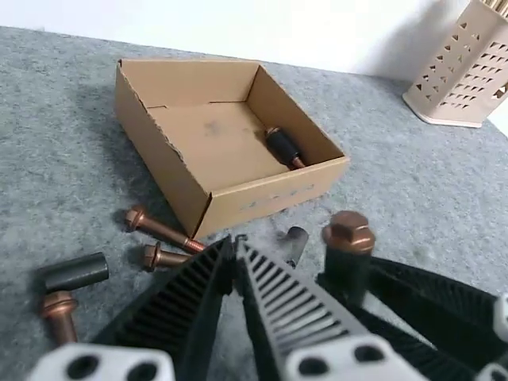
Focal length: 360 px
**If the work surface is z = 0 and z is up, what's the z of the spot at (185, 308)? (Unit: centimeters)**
13

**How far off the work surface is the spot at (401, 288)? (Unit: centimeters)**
11

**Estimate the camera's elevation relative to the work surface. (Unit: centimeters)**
22

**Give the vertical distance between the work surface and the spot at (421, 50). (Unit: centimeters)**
5

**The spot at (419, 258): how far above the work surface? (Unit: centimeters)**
0

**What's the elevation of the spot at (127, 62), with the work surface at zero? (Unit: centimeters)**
6

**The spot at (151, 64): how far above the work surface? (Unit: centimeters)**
5

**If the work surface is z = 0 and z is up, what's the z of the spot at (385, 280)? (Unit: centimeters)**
11

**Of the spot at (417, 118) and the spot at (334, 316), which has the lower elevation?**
spot at (417, 118)

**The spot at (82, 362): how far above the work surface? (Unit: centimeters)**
14

